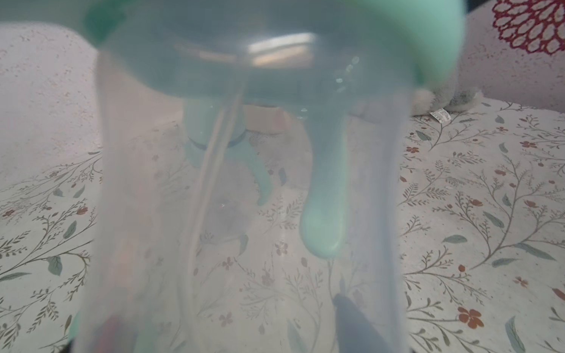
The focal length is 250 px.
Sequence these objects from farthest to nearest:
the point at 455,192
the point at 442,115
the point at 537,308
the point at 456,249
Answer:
the point at 442,115 > the point at 455,192 > the point at 456,249 > the point at 537,308

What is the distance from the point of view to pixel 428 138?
47.0 centimetres

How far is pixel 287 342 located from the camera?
26.7cm

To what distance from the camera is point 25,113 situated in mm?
397

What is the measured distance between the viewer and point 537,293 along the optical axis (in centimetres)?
27.9

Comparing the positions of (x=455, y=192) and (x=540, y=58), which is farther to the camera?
(x=540, y=58)

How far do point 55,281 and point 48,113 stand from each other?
0.336m

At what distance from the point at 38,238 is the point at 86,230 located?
0.229 feet

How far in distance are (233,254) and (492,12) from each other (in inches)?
25.25

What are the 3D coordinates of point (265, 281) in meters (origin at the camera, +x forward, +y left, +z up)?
(0.302, 0.022, -0.114)

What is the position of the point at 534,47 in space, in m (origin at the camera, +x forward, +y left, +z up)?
(0.540, -0.459, 0.226)

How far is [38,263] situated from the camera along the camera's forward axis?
11.14 inches

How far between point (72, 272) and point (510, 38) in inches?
32.22

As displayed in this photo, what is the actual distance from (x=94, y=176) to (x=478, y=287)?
1.761ft

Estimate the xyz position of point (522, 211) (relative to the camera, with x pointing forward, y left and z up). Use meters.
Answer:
(0.351, -0.276, -0.036)

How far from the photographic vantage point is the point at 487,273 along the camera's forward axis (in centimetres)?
29.1

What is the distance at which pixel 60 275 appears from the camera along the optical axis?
0.272 m

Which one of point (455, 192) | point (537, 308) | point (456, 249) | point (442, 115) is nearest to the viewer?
point (537, 308)

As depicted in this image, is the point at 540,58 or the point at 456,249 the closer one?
the point at 456,249

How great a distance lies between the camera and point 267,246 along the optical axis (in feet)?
1.057

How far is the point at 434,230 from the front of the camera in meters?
0.328

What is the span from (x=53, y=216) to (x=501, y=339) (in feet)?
1.756

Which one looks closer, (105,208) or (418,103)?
(105,208)
